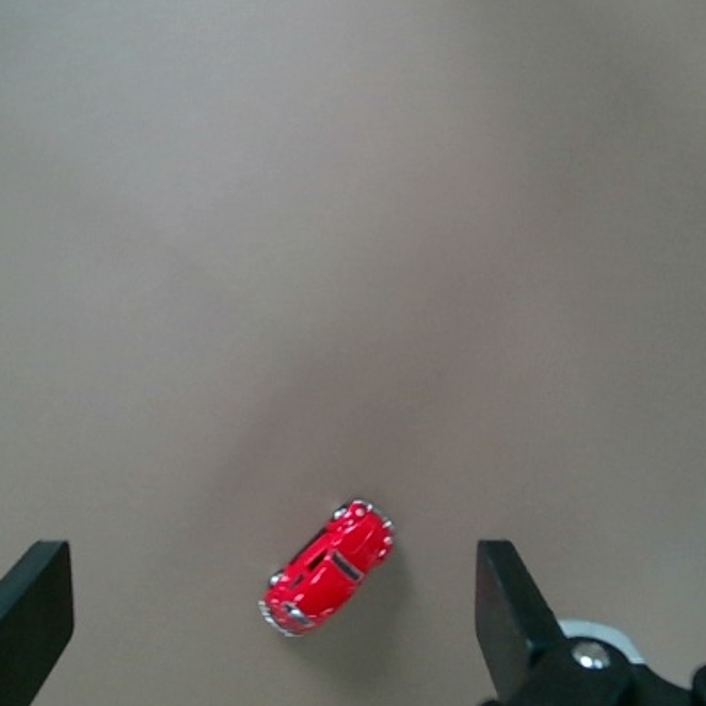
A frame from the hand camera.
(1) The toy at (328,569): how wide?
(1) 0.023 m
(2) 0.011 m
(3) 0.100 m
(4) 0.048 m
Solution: 4
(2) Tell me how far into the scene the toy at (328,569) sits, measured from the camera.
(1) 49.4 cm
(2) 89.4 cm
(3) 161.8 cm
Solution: 1
